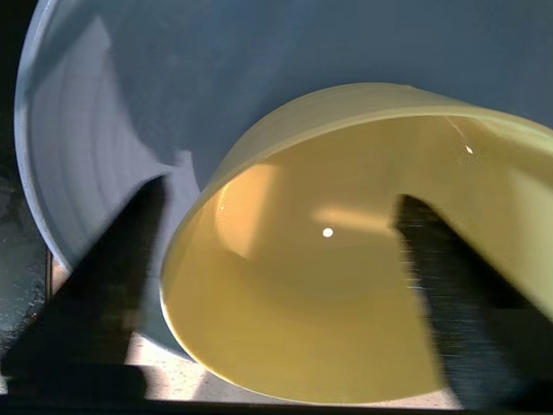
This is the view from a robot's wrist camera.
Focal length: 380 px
Which is farther from the spot the photo was taken from, pixel <333, 63> or pixel <262, 272>?
a) pixel <262, 272>
b) pixel <333, 63>
a
Which is farther from the spot the photo was taken from, pixel <455, 183> or pixel <19, 29>?
a) pixel <19, 29>
b) pixel <455, 183>
b
Which is farther from the spot the photo was taken from, pixel <184, 153> or pixel <98, 25>?
a) pixel <184, 153>
b) pixel <98, 25>
a
Between pixel <262, 272> and the plate at <109, 115>, how far is it?
a) 9.2 cm
b) 5.8 cm
c) 14.7 cm
d) 3.6 cm
a
distance pixel <184, 153> and pixel <455, 183>
a) 1.2 cm
b) 11.5 cm
c) 2.6 cm
d) 5.5 cm
b
I'm checking: pixel <110, 184> further than 8 cm from the camera?
a) Yes
b) No
a
